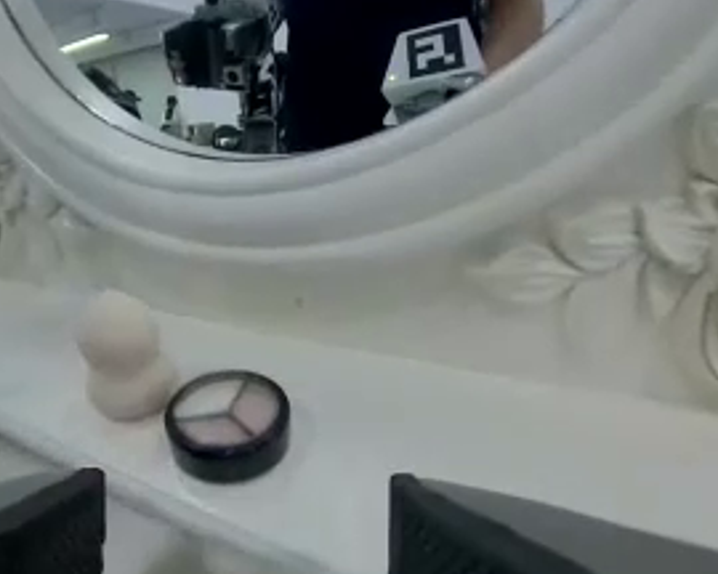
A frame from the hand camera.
quick check: the spot at (612, 235) or the round black eyeshadow compact at (232, 423) closer to cam?
A) the spot at (612, 235) B) the round black eyeshadow compact at (232, 423)
Answer: B
Between the beige makeup sponge at (120, 354) and the spot at (301, 251), what's closest to the camera?
A) the beige makeup sponge at (120, 354) B) the spot at (301, 251)
Answer: A
Which is farther out, the spot at (248, 357) or the spot at (469, 163)?
A) the spot at (248, 357) B) the spot at (469, 163)
Answer: A
In terms of distance to the camera, which is greater: the spot at (373, 378) or the spot at (442, 150)?
A) the spot at (373, 378) B) the spot at (442, 150)
Answer: A
